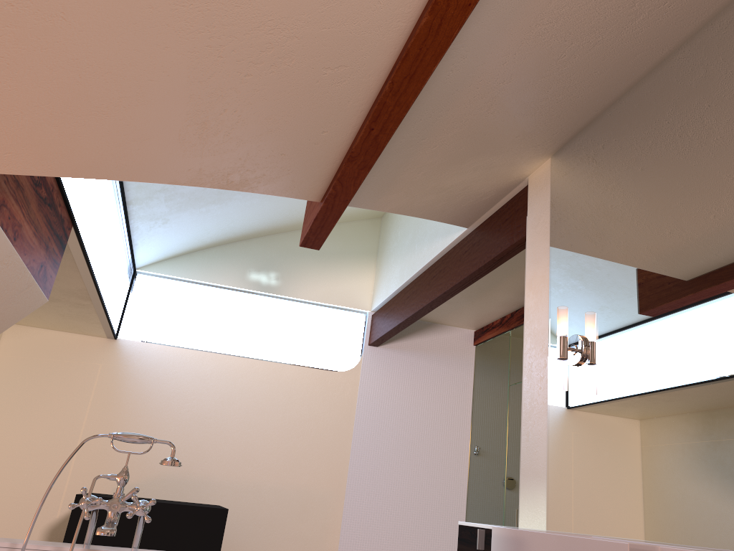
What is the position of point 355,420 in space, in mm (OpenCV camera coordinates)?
(-100, 1017, 5396)

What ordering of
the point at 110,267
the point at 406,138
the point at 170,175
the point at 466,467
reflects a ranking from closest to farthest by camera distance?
the point at 170,175 < the point at 406,138 < the point at 110,267 < the point at 466,467

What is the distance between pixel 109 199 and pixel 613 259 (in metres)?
2.82

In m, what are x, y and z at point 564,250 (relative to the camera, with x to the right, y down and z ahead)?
(0.84, -0.22, 2.71)

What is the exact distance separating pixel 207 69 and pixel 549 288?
175 cm

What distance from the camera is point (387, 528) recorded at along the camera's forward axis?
5.23 m

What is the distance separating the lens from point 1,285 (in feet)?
7.36

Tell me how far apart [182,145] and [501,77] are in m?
1.07

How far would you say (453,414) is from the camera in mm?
5668

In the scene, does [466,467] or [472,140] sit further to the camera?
[466,467]

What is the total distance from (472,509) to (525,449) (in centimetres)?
287

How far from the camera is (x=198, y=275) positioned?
5402 millimetres

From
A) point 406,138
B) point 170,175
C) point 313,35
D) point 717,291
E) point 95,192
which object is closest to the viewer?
point 313,35

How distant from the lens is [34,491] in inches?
180

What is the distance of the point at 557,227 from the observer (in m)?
2.81

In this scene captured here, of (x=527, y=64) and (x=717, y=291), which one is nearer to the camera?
(x=717, y=291)

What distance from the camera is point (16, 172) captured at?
1686mm

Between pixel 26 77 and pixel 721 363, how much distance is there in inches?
74.0

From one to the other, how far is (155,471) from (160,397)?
56 centimetres

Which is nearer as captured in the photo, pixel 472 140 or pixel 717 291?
pixel 717 291

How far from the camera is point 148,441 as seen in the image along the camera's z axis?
2.04 meters

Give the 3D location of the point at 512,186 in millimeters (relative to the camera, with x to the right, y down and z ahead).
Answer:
(760, -597, 3327)

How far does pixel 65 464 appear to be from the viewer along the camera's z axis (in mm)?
1961
